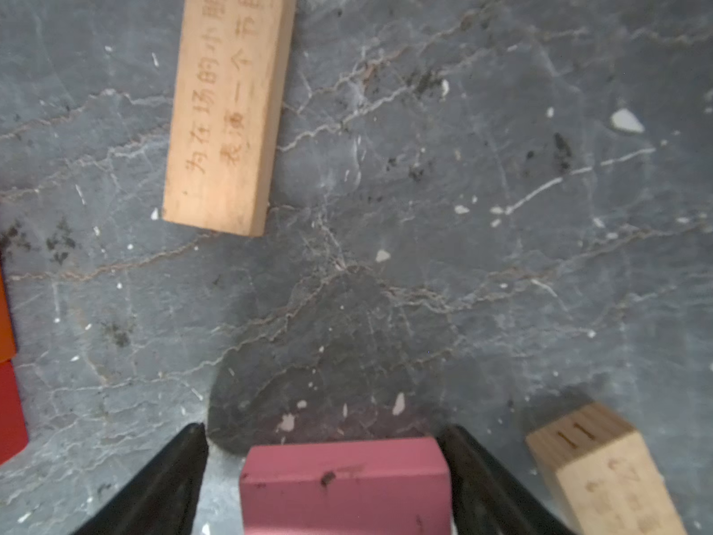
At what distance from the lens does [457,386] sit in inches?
3.81

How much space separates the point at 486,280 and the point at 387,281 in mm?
30

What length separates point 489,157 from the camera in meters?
0.090

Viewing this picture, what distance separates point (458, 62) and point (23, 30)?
0.126 m

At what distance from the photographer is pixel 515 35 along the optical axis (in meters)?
0.087

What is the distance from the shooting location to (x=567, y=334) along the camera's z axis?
97 millimetres

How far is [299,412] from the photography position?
0.095 metres

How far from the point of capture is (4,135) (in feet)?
0.265

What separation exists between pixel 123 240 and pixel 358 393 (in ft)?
0.281

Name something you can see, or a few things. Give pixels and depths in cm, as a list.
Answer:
- light pink block (345,481): 7.8 cm

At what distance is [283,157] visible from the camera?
87 millimetres

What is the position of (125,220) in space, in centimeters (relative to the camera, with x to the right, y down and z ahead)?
(-7.1, -1.4, 8.6)

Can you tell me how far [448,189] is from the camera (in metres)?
0.091

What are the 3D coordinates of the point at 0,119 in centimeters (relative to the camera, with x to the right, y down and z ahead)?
(-10.8, -4.2, 8.0)

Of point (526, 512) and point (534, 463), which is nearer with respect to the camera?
point (526, 512)
